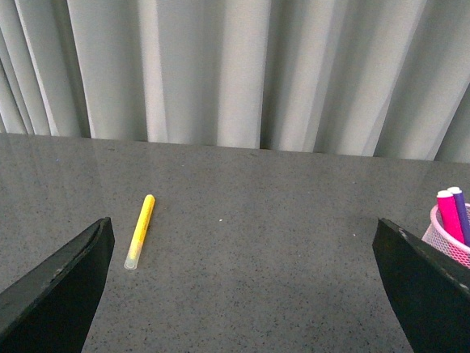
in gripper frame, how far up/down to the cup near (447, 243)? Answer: 17.5 cm down.
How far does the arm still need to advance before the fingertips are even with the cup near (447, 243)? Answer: 17.5 cm forward.
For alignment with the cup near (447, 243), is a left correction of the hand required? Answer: nope
